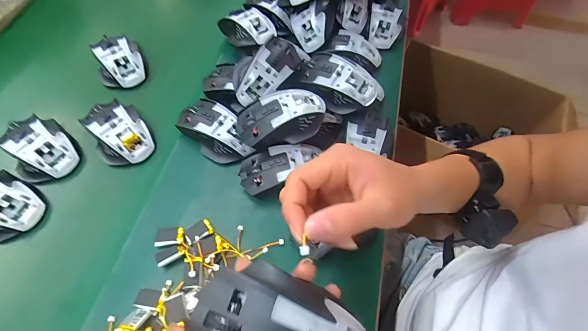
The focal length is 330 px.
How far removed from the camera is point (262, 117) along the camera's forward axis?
0.405 m

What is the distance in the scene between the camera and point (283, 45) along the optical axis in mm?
464

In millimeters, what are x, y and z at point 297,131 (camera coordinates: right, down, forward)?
(5, -43, 412)

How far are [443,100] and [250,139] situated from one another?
1073 millimetres

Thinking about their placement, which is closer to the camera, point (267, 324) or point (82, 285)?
point (267, 324)

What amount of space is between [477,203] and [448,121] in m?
1.114

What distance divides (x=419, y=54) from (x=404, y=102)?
0.203 meters

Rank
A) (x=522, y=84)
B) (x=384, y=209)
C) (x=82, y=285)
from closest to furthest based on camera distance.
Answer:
(x=384, y=209)
(x=82, y=285)
(x=522, y=84)

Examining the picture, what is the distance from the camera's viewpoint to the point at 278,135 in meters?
0.413

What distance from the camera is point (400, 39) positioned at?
0.573 metres

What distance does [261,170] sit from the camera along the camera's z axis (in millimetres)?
407

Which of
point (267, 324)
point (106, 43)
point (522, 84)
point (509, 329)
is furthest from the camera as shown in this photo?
point (522, 84)

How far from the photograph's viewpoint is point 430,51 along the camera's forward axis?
3.685 ft

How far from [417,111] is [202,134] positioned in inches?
42.43

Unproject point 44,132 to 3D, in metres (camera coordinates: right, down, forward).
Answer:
(-0.331, -0.044, 0.437)

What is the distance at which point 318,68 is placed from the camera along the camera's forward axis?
0.451m

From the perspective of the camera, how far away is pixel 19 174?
0.441 meters

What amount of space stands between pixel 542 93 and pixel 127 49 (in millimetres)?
1290

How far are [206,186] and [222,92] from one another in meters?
0.142

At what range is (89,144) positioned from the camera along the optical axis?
0.467 m

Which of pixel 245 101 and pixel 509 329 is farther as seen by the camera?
pixel 245 101

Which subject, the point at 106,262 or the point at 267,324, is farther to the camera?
the point at 106,262

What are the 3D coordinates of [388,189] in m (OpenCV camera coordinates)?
(0.068, 0.017, 0.234)
